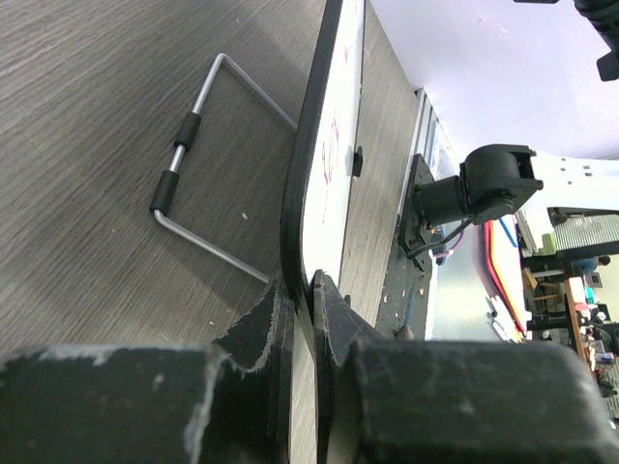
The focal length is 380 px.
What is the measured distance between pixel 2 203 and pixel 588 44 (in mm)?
780

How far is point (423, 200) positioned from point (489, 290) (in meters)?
0.385

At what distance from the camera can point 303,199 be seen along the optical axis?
0.107 metres

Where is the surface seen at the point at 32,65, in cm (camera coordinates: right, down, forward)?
(-13.4, -8.1, 18.0)

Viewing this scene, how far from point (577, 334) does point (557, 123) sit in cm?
230.1

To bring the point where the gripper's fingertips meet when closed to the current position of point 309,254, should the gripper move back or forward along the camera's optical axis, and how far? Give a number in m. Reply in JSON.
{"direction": "back", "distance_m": 0.024}

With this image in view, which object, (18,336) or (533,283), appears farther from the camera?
(533,283)

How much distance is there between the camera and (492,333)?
0.728 metres

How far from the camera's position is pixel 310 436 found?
0.889ft

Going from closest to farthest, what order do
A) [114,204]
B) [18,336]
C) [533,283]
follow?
[18,336]
[114,204]
[533,283]

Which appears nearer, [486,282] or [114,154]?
[114,154]

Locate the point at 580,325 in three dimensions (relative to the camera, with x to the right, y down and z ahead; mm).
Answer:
(1848, 623, 2566)

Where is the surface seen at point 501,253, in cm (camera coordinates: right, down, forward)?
(44.4, 4.6, 87.8)

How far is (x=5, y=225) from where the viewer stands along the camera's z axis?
15.8cm

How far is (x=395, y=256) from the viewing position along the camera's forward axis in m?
0.454

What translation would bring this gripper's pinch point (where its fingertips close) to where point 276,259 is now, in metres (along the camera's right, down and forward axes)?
(-0.022, 0.001, 0.138)

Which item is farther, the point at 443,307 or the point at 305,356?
the point at 443,307

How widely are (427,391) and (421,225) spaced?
51.0 centimetres

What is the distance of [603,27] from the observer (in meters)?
0.287

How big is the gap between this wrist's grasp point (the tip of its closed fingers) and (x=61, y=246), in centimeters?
11.4

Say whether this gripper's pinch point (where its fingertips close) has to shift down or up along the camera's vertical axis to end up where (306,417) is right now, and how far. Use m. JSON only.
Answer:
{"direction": "down", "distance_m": 0.113}

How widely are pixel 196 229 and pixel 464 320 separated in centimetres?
51.5

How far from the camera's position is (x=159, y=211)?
0.701ft

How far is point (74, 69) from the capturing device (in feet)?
0.646

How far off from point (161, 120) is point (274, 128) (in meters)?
0.112

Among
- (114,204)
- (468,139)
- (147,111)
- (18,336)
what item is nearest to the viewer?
(18,336)

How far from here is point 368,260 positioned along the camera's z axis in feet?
1.326
